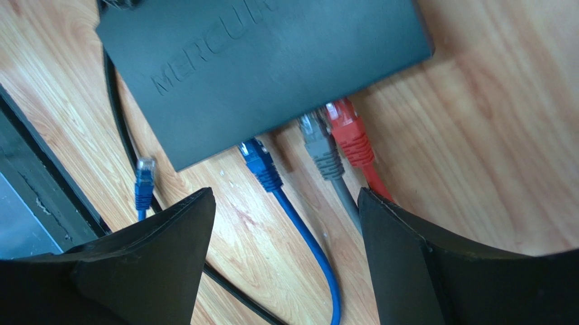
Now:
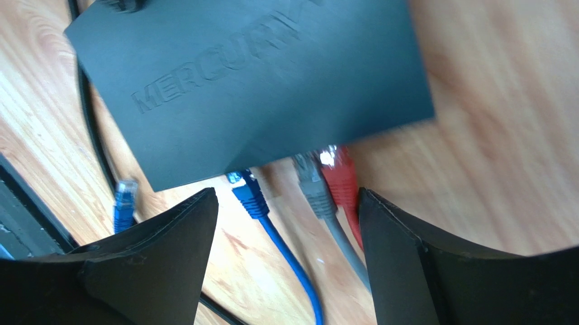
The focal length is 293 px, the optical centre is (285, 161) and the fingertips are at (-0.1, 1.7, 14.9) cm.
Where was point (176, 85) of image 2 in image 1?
[188, 63]
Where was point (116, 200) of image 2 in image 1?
[136, 177]
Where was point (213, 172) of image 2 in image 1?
[225, 144]
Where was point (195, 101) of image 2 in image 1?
[205, 75]
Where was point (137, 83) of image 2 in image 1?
[155, 64]
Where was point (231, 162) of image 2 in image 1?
[240, 131]
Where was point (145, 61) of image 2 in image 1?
[161, 42]
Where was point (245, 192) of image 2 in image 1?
[258, 165]
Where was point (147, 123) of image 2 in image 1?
[165, 103]
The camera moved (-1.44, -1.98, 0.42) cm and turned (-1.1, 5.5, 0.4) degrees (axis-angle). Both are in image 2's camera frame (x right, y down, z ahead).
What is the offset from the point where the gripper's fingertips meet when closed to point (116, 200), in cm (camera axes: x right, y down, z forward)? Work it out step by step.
Match in image 1: (136, 177)
Lens distortion: small
Corrected for the turn = (136, 177) rotated by (1.1, -5.5, -0.4) degrees = (99, 173)
Shift in y = 173 - 200 = -27 px
Pixels from centre = 173 - 161 = 12 px
Depth = (focal length × move down - pixels from centre × move ahead) / shift = (293 × (-1.98) - 12 × 0.42) / (-27) = (-580.14 - 5.04) / (-27) = -585.18 / (-27) = 21.7 cm
Right of the camera ≈ -12.7 cm
Down from the camera ≈ 2.9 cm
Offset = (right, down, depth) - fingertips = (-12.7, 2.9, 21.7) - (-0.1, 1.7, 14.9) = (-12.6, 1.2, 6.8) cm
Is that point where the fingertips would close? no
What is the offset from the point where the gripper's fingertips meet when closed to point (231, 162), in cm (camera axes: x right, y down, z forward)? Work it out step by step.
Match in image 1: (240, 131)
Lens distortion: small
Corrected for the turn = (240, 131) rotated by (1.1, -5.5, -0.4) degrees = (210, 125)
Shift in y = 125 - 162 = -37 px
Pixels from centre = 125 - 161 = -36 px
Depth = (focal length × move down - pixels from centre × move ahead) / shift = (293 × (-1.98) - (-36) × 0.42) / (-37) = (-580.14 - (-15.12)) / (-37) = -565.02 / (-37) = 15.3 cm
Right of the camera = (x - centre x) × depth / focal length = (231 - 285) × 15.3 / 293 = -2.8 cm
Down from the camera = (y - centre y) × depth / focal length = (162 - 161) × 15.3 / 293 = 0.1 cm
Offset = (right, down, depth) - fingertips = (-2.8, 0.1, 15.3) - (-0.1, 1.7, 14.9) = (-2.7, -1.6, 0.4) cm
Is that point where the fingertips would close? no
